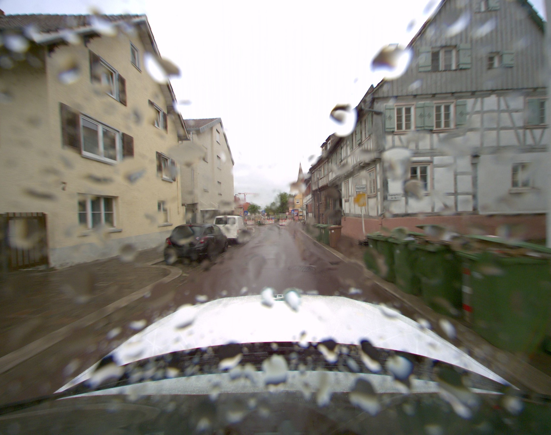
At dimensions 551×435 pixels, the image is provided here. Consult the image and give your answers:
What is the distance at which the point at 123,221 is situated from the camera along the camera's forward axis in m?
9.29

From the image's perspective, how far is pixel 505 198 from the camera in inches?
356

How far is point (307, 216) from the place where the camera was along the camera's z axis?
37.1 meters

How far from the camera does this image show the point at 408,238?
3.76m

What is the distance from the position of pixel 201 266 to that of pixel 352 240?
8945mm

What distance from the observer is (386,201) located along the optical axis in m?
9.33

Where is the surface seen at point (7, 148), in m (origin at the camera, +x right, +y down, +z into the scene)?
(-8.50, -2.10, 6.44)

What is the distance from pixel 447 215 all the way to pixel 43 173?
15187mm

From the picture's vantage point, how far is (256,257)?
28.2ft

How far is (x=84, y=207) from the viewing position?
8.10 metres

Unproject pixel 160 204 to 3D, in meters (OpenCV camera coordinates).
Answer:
(-7.15, -0.71, 12.37)

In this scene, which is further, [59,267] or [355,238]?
[355,238]

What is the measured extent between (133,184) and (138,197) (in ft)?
2.25

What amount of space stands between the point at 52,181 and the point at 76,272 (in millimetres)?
3053

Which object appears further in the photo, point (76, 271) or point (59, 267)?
point (76, 271)

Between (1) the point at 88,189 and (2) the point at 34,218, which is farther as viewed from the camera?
(1) the point at 88,189

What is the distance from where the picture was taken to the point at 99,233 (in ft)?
26.3

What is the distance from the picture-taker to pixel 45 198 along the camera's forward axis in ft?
21.3

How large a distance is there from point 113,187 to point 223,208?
622 inches

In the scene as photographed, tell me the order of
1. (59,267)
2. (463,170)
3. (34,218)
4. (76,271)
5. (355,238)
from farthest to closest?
(355,238)
(463,170)
(76,271)
(59,267)
(34,218)

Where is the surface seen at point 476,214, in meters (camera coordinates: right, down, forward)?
(8.66, -0.08, 9.07)

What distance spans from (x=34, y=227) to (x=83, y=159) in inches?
106

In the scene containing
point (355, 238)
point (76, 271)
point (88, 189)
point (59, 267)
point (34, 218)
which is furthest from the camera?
point (355, 238)
